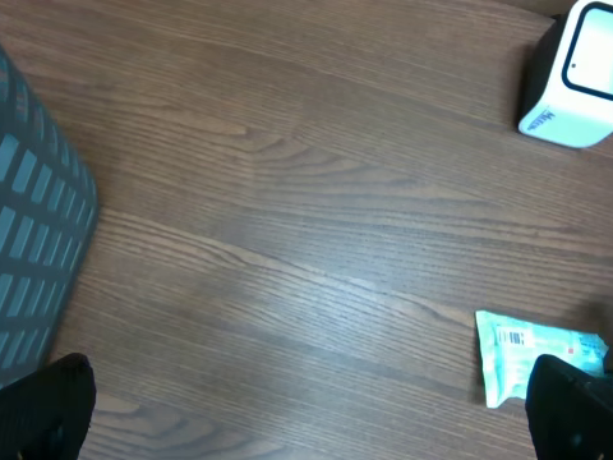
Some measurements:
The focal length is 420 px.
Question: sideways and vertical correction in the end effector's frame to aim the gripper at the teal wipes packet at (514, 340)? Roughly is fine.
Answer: Go 0.20 metres to the right and 0.20 metres down.

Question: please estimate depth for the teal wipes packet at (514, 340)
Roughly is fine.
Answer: Roughly 0.40 metres.

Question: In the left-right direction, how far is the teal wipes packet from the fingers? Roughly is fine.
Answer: Close to 0.20 metres to the right.

